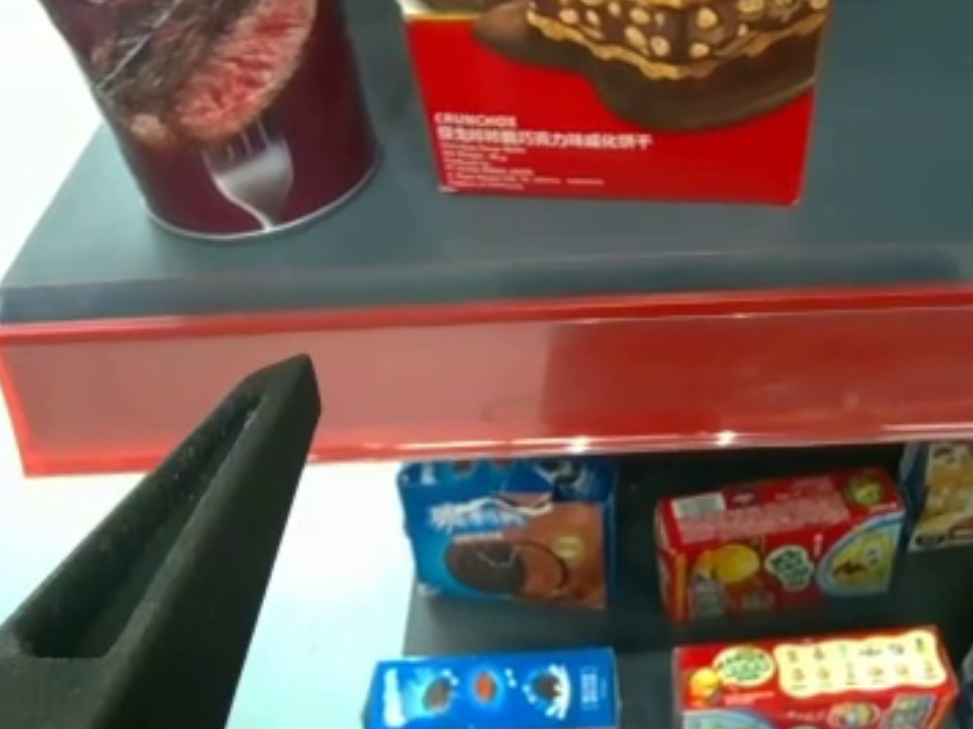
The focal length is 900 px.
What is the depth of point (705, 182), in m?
0.229
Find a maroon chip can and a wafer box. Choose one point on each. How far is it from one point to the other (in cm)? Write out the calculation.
Maroon chip can: at (201, 23), depth: about 19.2 cm
Wafer box: at (615, 56), depth: about 20.5 cm
Gap across the image: about 8.9 cm
Depth gap = 20.5 - 19.2 = 1.3 cm
Straight-line distance = sqrt(gap across the image^2 + depth gap^2) = sqrt(8.9^2 + 1.3^2) = 9.0 cm
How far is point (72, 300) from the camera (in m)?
0.224
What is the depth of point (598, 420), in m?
0.231
